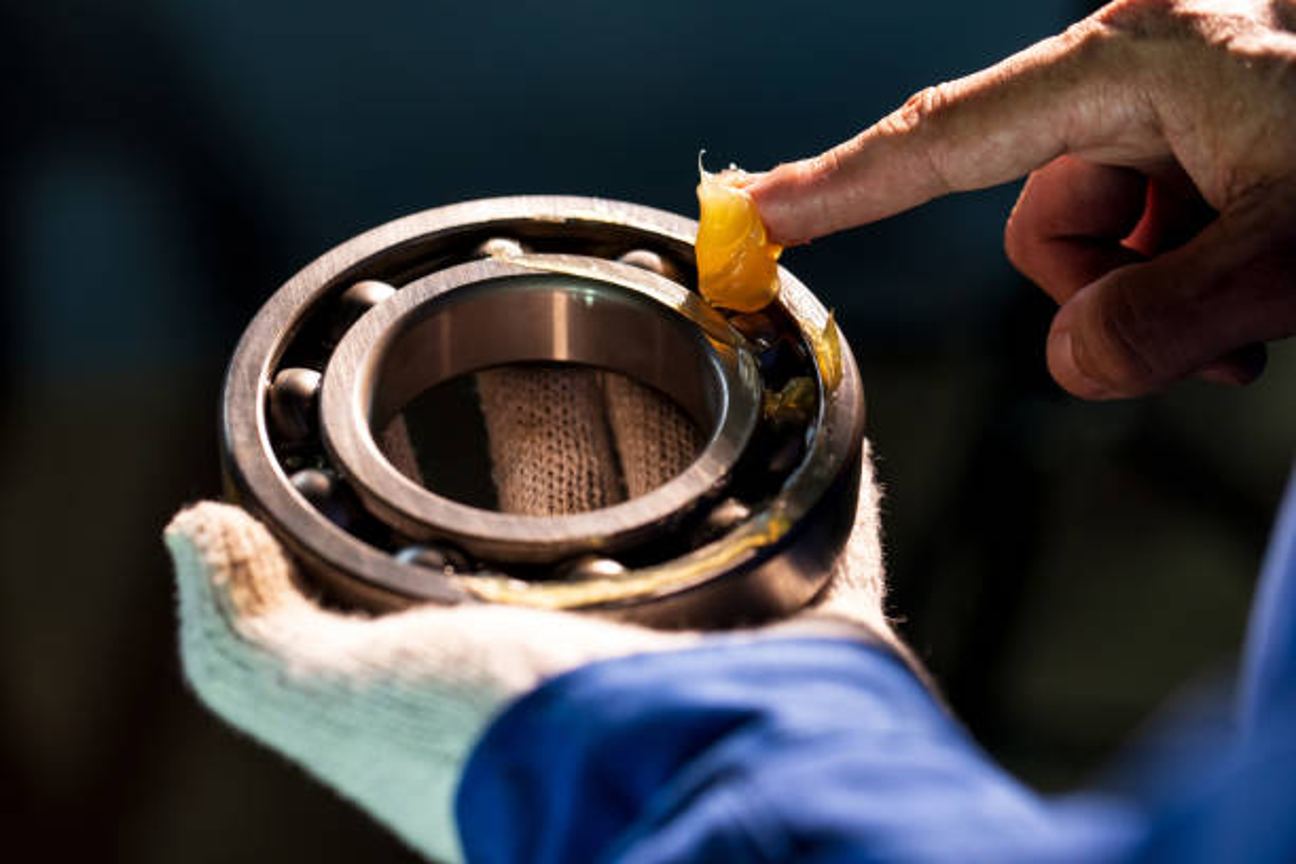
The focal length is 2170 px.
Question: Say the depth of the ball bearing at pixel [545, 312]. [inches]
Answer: It's 17.5 in away.

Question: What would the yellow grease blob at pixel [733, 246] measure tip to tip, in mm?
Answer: It's about 28 mm long.

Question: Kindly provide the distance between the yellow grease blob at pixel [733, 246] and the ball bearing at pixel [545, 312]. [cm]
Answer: Approximately 4.2 cm.

